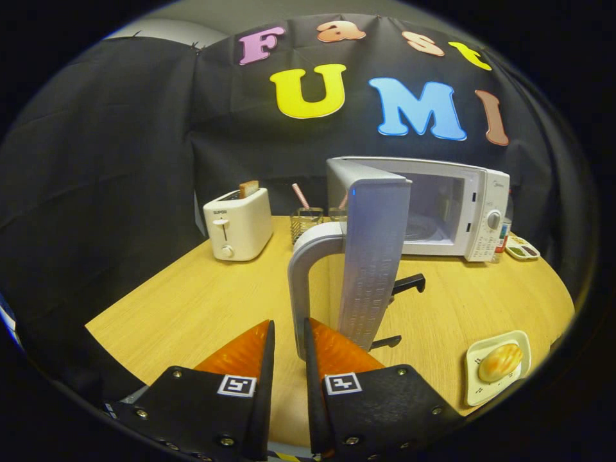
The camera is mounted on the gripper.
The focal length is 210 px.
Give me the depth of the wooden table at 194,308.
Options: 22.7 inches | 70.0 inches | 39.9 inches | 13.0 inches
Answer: 13.0 inches
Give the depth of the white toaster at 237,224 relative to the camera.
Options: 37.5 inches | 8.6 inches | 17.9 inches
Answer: 17.9 inches
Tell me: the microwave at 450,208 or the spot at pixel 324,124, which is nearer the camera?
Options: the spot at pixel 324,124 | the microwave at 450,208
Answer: the microwave at 450,208
